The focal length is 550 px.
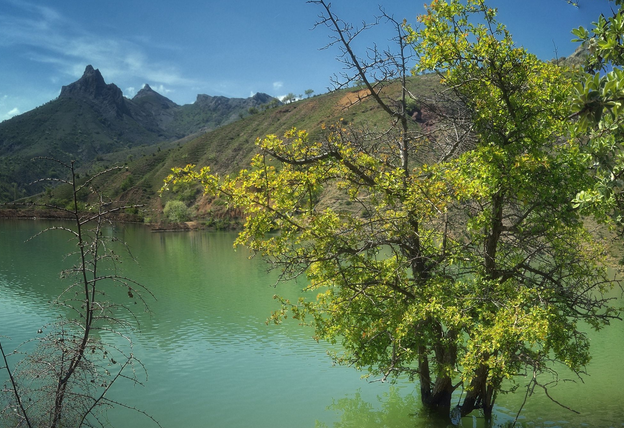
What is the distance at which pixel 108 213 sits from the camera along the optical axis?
35.5ft

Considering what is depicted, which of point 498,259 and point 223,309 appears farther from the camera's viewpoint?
point 223,309

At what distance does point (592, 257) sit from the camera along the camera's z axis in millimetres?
11847

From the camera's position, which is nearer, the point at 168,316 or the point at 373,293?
the point at 373,293

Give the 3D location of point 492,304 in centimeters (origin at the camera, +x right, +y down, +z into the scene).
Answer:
(390, 195, 1122)

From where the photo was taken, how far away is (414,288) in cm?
1237

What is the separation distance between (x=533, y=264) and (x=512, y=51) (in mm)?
6308

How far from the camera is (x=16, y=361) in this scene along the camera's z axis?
19549mm

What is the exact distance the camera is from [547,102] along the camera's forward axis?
10.9m

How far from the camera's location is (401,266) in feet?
40.7

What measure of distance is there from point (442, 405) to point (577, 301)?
4999 millimetres

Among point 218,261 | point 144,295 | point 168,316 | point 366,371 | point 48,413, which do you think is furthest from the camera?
point 218,261

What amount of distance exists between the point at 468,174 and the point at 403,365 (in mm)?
5510

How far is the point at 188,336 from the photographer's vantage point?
2359cm

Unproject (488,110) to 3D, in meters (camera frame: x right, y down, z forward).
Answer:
(3.75, -2.18, 11.27)

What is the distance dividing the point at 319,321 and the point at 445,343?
3.01 meters

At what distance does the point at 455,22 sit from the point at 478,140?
242 cm

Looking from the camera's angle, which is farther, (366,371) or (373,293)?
(366,371)

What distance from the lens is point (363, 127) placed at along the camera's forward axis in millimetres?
13067

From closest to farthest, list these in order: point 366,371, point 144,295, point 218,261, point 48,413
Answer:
1. point 48,413
2. point 366,371
3. point 144,295
4. point 218,261

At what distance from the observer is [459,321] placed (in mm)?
10636

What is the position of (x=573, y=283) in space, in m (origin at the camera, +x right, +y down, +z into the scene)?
(6.31, 1.67, 12.24)

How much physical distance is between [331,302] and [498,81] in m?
6.09
